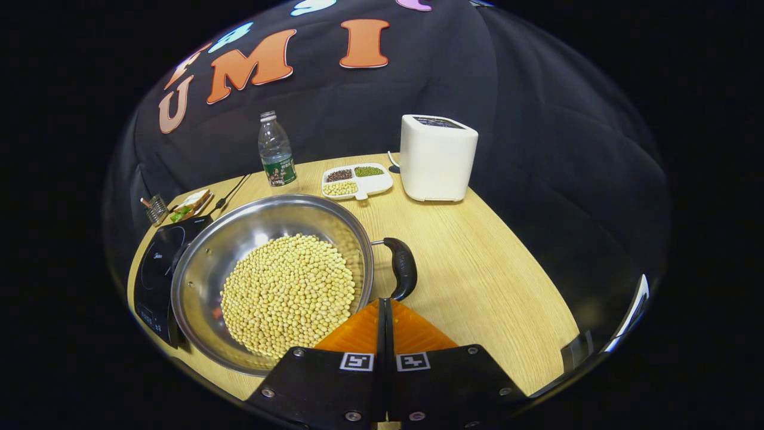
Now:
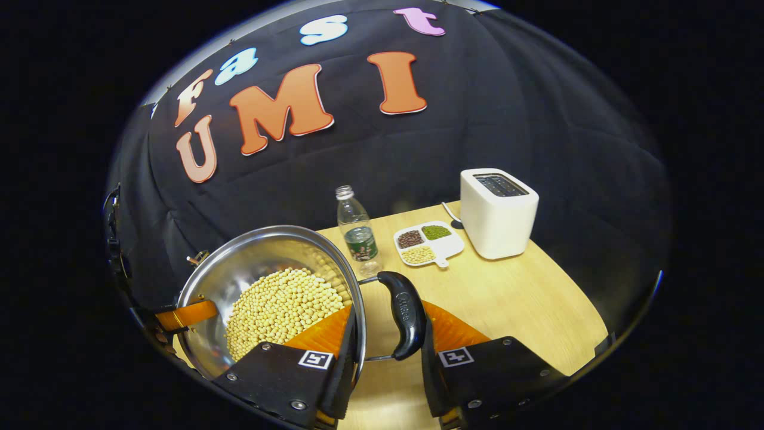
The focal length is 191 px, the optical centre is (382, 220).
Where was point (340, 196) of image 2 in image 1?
[263, 118]
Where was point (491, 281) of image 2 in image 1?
[415, 222]
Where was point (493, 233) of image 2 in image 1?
[422, 167]
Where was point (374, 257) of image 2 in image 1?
[290, 183]
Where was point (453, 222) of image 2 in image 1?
[392, 167]
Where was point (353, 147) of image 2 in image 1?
[305, 95]
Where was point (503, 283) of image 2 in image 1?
[430, 226]
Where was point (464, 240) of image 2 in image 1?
[396, 181]
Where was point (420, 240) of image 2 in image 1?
[349, 177]
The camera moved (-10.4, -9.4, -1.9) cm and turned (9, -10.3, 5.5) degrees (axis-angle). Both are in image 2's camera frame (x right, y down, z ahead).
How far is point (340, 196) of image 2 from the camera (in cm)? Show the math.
Match in image 1: (263, 118)
Lens distortion: too large to triangulate
Depth: about 32.3 cm
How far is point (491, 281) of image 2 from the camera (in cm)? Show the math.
Match in image 1: (415, 222)
Lens distortion: too large to triangulate
Depth: about 32.2 cm
